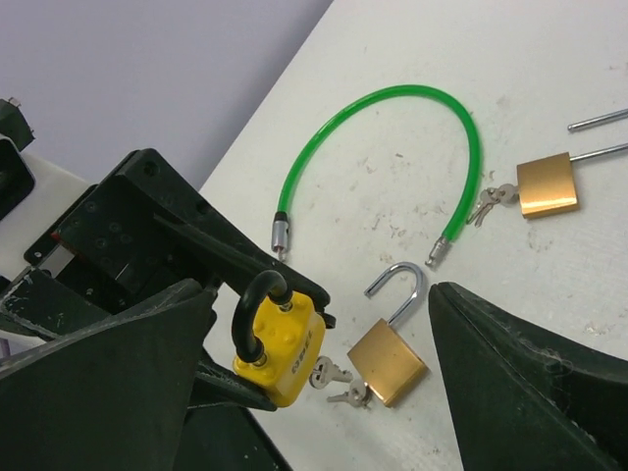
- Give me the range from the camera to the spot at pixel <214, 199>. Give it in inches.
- About 29.9 inches.
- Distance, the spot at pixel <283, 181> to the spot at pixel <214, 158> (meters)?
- Around 0.255 meters.
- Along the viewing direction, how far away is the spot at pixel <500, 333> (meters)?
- 0.092 meters from the camera.
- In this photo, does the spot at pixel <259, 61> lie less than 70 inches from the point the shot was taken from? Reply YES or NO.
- YES.
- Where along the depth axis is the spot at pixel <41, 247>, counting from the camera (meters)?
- Maybe 0.204 meters.
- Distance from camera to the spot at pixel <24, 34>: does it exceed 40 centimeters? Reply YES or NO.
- YES.
